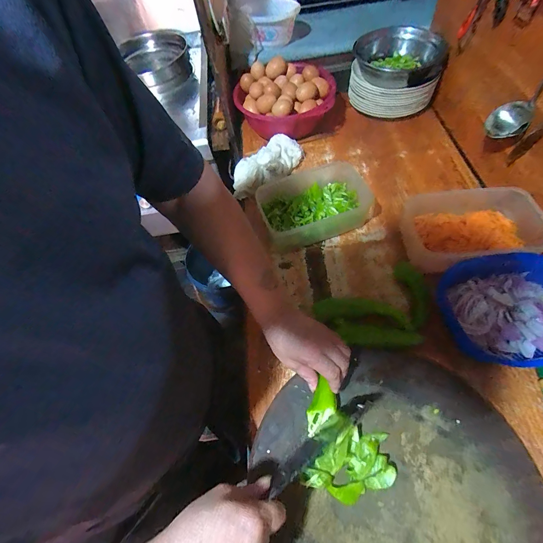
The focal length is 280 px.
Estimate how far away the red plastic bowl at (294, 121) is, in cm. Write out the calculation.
Opposite edges: (234, 105), (336, 84)
Physical span ≈ 27.5 cm
Apparent span = √((336 - 234)² + (105 - 84)²) = 104 px
Distance = focal length × physical span / apparent span = 280 × 27.5 / 104 = 74.0 cm
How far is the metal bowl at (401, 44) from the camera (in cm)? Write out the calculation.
Opposite edges: (353, 57), (448, 52)
Physical span ≈ 23.9 cm
Apparent span = √((448 - 353)² + (57 - 52)²) = 95 px
Distance = focal length × physical span / apparent span = 280 × 23.9 / 95 = 70.4 cm
